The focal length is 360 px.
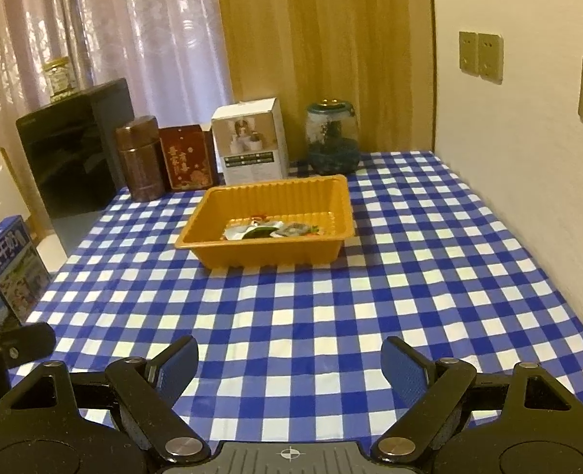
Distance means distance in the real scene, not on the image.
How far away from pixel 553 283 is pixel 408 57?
625mm

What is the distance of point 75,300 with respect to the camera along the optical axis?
547mm

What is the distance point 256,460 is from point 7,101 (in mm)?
2341

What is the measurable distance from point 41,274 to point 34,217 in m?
0.702

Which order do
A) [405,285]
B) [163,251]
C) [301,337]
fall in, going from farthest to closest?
[163,251] → [405,285] → [301,337]

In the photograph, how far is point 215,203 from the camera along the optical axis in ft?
2.324

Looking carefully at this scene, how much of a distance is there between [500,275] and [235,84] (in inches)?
27.85

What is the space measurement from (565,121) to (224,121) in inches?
25.13

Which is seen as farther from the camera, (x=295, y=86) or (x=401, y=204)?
(x=295, y=86)

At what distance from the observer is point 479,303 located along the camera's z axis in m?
0.449

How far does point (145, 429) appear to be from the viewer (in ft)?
0.193

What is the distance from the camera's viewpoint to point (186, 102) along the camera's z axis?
1.662 meters

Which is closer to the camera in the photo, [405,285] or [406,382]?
[406,382]

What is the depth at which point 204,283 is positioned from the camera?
563 mm

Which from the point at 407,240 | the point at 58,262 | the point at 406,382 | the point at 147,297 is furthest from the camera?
the point at 58,262

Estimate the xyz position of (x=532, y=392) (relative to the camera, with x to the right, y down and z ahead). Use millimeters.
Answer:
(61, 38, 70)

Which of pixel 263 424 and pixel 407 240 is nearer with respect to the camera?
pixel 263 424

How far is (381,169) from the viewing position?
0.848m

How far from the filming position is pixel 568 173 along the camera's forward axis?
0.399 m

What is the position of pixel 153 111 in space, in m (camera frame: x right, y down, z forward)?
(-0.687, -0.630, 1.649)

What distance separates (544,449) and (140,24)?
1.899 metres

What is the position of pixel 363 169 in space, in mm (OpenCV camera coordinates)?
(174, -165, 859)

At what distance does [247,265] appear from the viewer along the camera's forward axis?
0.582 metres
